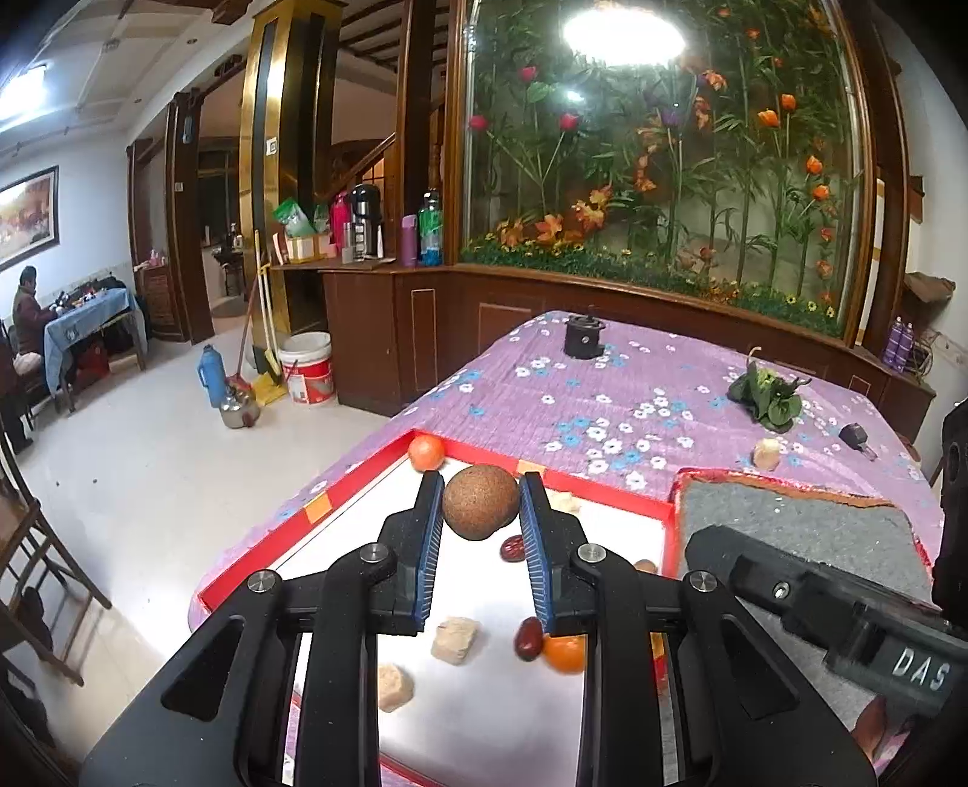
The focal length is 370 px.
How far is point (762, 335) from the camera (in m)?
1.141
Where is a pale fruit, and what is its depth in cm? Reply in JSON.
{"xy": [767, 453], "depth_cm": 33.7}
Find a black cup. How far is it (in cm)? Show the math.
Location: (584, 339)
Endpoints: (583, 315), (583, 359)
Span in the image = 359 - 315 = 44 px
Actual span ≈ 7.5 cm
Depth = focal length * actual span / span in the image = 370 * 7.5 / 44 = 63.1 cm
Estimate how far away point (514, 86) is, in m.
1.134
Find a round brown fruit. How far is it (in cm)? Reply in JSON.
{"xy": [481, 501], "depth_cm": 10.5}
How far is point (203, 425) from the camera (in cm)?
169.4
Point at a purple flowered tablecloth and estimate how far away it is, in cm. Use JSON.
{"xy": [605, 394], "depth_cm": 50.3}
